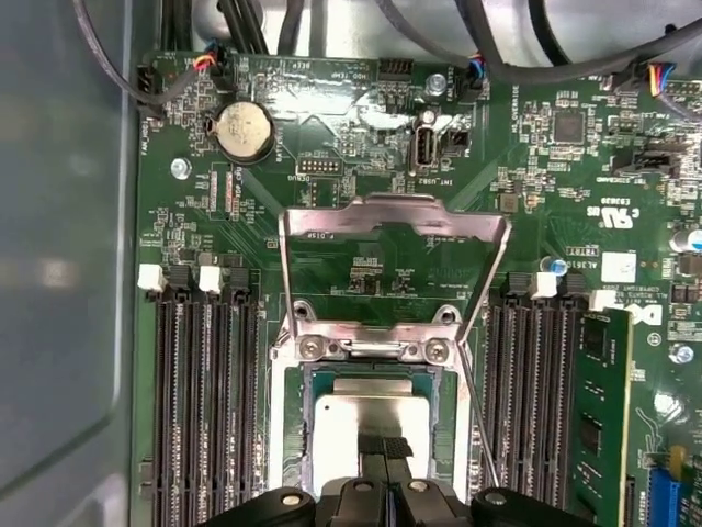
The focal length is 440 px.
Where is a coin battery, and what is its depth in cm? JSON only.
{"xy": [244, 131], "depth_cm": 15.6}
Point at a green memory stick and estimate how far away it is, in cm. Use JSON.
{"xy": [602, 407], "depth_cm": 14.5}
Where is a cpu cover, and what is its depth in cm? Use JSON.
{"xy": [395, 204], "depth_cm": 10.8}
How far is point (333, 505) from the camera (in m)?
0.096
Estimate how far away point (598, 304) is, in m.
0.147
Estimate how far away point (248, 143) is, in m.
0.156
